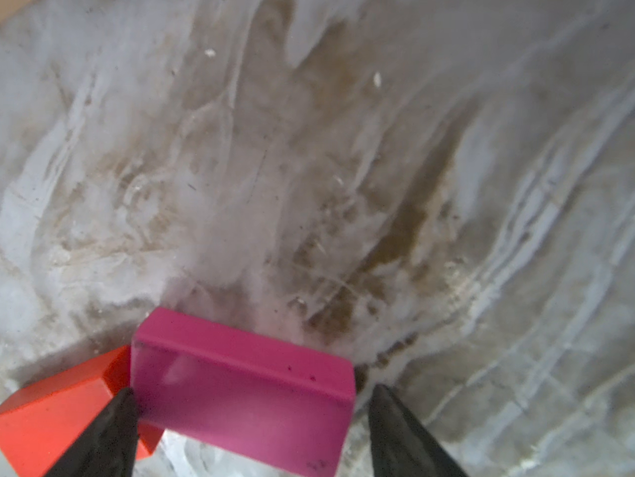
Which object lies further away from the lens, point (235, 184) or point (572, 468)? Answer in a sentence. Answer: That would be point (572, 468).
From the camera, how far is point (229, 289)? Tell me briefly. Answer: 9.5 cm from the camera.
If I'm looking through this camera, how far away is point (599, 66)? Answer in a sentence. Answer: The camera is 7.6 cm from point (599, 66).
What's the distance from my viewpoint to point (215, 262)? Tell me briefly. Answer: 9.3 cm or so.
What's the spatial distance between point (215, 262) and point (572, 468)? Tell me briefly. Answer: Estimated: 10.7 cm.
